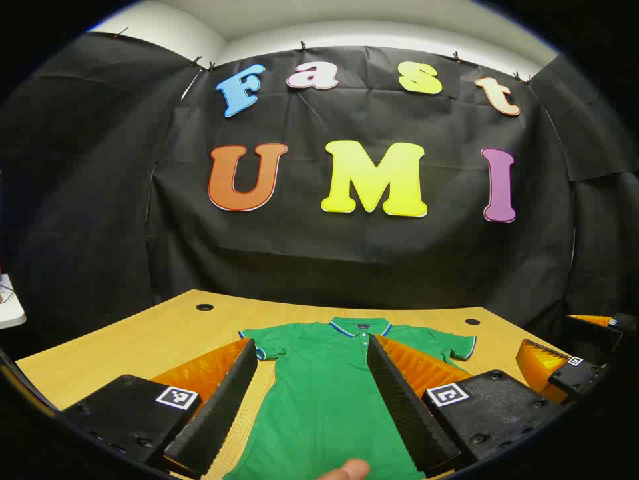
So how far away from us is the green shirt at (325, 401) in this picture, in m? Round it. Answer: around 0.24m
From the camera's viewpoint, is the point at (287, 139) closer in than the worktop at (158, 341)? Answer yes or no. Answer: no
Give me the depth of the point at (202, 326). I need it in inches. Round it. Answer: around 17in
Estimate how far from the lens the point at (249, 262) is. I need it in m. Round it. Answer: around 0.69m
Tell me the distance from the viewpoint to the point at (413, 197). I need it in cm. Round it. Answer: around 63cm
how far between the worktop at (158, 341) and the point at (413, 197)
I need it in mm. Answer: around 838mm
